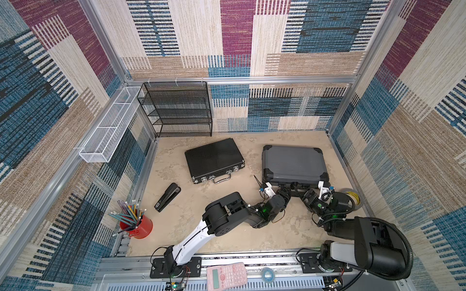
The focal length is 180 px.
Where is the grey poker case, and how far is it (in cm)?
(303, 166), 93.8 cm
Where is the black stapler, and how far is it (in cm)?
(171, 193), 92.3 cm
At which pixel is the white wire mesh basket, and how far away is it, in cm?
(101, 145), 72.1 cm
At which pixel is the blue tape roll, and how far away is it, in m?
(268, 273), 0.739 m
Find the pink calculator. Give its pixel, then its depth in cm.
(234, 276), 71.8 cm
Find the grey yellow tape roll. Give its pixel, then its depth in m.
(358, 198), 0.911 m
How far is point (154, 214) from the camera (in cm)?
89.6
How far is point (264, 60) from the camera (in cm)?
89.5
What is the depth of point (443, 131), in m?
0.578
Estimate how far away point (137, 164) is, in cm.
107.1
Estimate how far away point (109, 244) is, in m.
0.822
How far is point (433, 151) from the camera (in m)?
0.613
